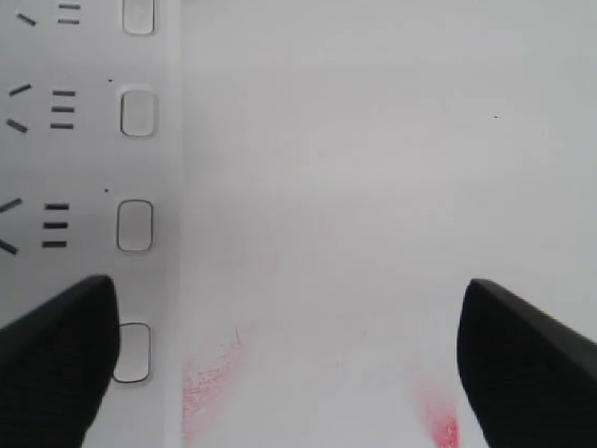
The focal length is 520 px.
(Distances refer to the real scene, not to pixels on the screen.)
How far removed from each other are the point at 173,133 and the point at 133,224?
3.8cm

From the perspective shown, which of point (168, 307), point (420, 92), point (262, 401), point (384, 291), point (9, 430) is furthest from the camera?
point (420, 92)

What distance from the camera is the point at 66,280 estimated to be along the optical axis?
0.173 meters

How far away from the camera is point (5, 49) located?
18.5 cm

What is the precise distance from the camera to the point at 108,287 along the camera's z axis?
0.114m

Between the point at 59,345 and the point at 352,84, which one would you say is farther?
the point at 352,84

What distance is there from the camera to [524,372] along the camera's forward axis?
0.096 m

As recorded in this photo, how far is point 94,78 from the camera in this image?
19.0 cm

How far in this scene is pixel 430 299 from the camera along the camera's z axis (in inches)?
9.26

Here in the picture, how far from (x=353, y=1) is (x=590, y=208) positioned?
0.509 ft

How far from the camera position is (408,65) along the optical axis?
25.7cm

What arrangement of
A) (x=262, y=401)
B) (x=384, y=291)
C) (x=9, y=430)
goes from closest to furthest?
1. (x=9, y=430)
2. (x=262, y=401)
3. (x=384, y=291)

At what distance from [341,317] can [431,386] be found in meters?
0.048

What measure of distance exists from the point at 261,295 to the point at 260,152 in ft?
0.203

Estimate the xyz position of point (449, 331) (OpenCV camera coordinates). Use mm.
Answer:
(66, 46, 234)

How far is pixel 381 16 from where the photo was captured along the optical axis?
25.9 centimetres

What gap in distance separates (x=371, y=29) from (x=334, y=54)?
0.026 metres

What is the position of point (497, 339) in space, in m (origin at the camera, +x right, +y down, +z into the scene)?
(0.039, 0.022, 0.105)

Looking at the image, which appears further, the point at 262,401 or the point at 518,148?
the point at 518,148

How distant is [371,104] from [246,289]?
10.6cm

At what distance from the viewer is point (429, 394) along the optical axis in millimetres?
226

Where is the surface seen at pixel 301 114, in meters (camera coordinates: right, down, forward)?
(0.001, -0.050, 0.238)

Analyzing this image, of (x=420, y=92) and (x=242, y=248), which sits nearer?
(x=242, y=248)
